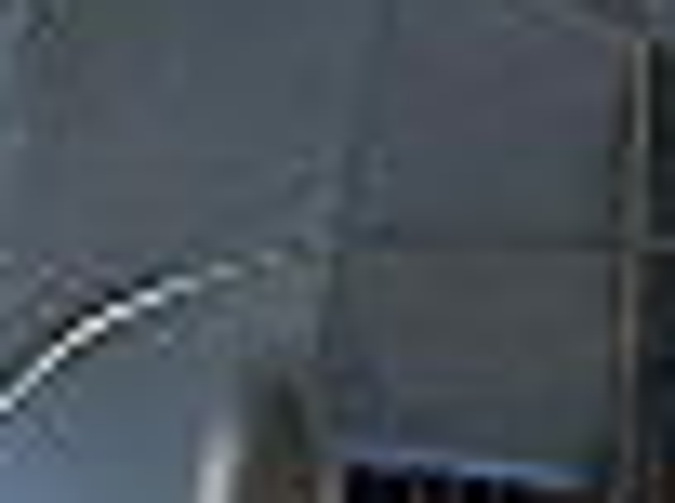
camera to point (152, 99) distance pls Maybe 0.472m.
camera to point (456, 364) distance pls Maybe 0.553m.
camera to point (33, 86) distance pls Maybe 0.452m.
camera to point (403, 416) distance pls Maybe 0.536m.
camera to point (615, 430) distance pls Maybe 0.587m.
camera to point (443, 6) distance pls Maybe 0.580m.
